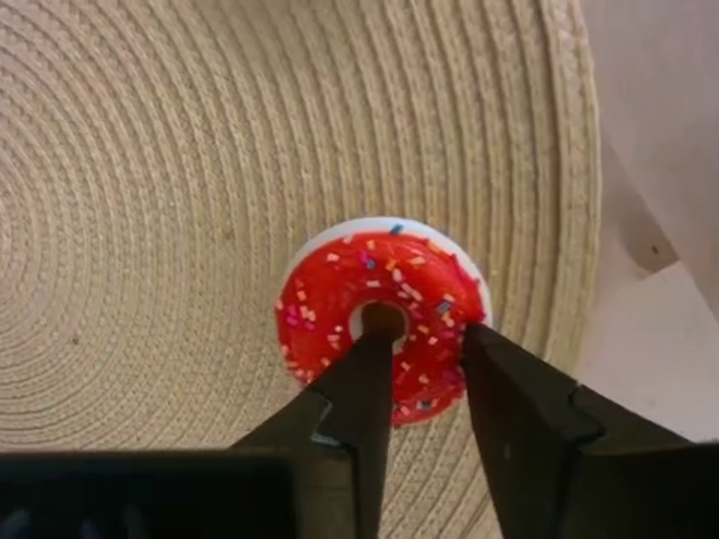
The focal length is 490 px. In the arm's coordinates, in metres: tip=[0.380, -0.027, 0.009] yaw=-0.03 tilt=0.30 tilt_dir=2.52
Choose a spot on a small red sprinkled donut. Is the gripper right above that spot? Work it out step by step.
Small red sprinkled donut: pixel (379, 259)
Where the gripper would land: (439, 350)
Offset right in the image ≈ -0.012 m
Offset up in the image ≈ 0.022 m
Image right, in the arm's axes = (cos(yaw), sin(yaw)) = (cos(-0.03), sin(-0.03)) = (1.000, -0.030)
Image up, in the arm's axes = (-sin(yaw), cos(yaw)) = (0.030, 1.000)
Move = offset right × image right + offset up × image up = -0.012 × (1.000, -0.030) + 0.022 × (0.030, 1.000) = (-0.011, 0.022) m
New position = tip + move = (0.380, -0.027) + (-0.011, 0.022) = (0.369, -0.005) m
Distance to move = √((-0.011)² + 0.022²) = 0.025 m
Lined up (within 0.02 m)? 0.025 ≥ 0.02, so no
